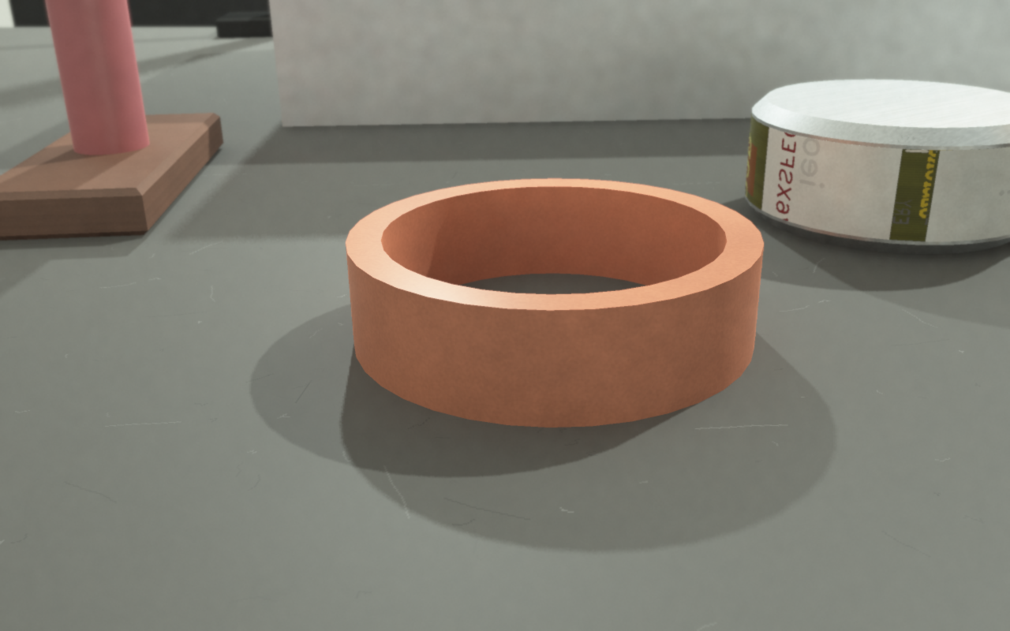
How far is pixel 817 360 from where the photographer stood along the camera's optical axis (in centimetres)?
20.8

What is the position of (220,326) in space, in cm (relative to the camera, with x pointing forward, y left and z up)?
(23.0, 6.8, -0.3)

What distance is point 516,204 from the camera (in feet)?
0.824

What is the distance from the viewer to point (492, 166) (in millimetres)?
368

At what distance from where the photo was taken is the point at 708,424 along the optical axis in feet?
0.600

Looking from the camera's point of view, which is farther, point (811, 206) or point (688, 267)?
point (811, 206)

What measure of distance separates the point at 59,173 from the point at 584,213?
0.173 metres

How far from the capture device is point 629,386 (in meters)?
0.181

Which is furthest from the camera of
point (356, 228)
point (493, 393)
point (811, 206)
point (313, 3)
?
point (313, 3)

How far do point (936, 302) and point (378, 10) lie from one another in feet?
0.905

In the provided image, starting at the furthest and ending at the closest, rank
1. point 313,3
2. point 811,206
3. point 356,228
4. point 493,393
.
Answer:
point 313,3 → point 811,206 → point 356,228 → point 493,393

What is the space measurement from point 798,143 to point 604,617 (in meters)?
0.177

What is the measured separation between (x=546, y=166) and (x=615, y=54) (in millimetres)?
91

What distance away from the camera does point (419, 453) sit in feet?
0.573

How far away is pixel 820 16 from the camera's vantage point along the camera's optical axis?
16.65 inches

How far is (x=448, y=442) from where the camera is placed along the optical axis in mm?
178

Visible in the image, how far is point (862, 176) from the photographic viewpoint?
0.853ft

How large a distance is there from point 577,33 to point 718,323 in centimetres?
26.8

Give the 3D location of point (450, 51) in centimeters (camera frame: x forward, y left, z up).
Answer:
(42.7, 2.4, 11.7)

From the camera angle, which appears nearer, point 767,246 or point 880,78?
point 767,246

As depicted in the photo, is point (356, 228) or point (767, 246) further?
point (767, 246)

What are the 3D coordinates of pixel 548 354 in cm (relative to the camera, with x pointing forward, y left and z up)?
(17.7, -0.8, -0.7)

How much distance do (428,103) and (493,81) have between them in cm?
3.1
